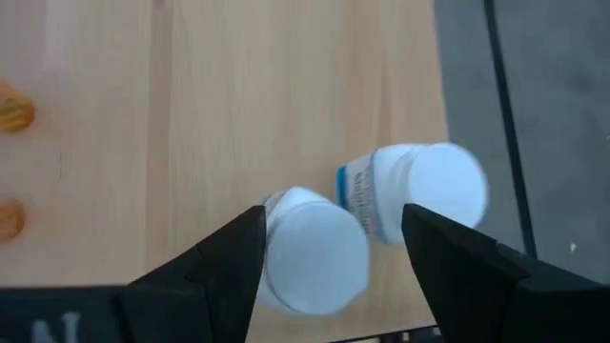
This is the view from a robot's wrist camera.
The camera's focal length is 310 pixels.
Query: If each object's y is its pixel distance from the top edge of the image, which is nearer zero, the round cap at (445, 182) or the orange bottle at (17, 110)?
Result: the orange bottle
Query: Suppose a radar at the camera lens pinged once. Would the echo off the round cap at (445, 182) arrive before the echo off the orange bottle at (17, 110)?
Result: yes
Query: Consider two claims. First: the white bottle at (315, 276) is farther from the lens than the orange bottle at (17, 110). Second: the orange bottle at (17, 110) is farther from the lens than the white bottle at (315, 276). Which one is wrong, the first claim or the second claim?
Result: the first claim
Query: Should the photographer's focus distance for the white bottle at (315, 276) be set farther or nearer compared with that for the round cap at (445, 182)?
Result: nearer
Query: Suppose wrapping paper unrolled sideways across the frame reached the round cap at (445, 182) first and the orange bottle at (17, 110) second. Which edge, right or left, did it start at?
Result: right
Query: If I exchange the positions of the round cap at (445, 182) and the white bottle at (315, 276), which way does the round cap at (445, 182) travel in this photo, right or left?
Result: left
